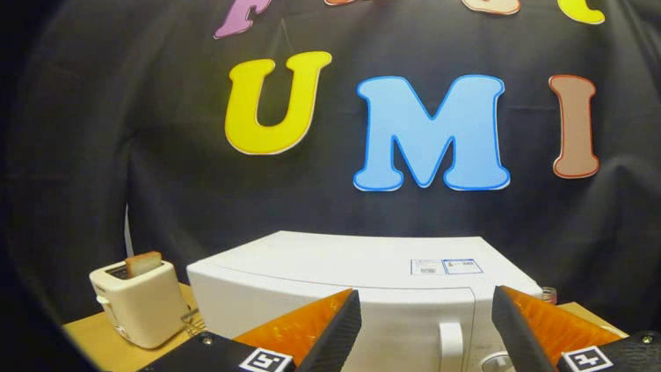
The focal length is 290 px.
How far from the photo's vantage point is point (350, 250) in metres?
0.441

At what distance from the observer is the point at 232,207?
28.38 inches

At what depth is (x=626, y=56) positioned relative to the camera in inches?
15.66

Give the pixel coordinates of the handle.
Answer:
[451, 362]

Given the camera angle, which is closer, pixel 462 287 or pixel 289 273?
pixel 462 287

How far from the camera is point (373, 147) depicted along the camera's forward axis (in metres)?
0.610

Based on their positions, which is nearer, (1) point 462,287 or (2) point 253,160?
(1) point 462,287

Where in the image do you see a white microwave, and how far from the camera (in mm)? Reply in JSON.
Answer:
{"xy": [378, 325], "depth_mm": 251}

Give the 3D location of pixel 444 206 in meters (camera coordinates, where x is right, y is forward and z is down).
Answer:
(0.233, 0.561, 0.050)

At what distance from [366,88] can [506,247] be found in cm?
52.3

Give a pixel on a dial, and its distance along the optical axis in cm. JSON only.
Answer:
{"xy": [498, 365], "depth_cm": 21.8}

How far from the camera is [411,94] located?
59.0 cm

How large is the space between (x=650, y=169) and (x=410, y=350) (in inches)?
29.31

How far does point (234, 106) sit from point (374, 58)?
15.45 inches

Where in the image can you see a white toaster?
[137,303]

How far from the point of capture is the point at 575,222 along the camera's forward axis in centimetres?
47.9

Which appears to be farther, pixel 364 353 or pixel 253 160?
pixel 253 160

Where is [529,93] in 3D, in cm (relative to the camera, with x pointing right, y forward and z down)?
(43.6, 50.8, -25.0)

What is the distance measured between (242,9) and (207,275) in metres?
0.948

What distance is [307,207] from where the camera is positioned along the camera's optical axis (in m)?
0.657

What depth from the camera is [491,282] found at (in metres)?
0.255
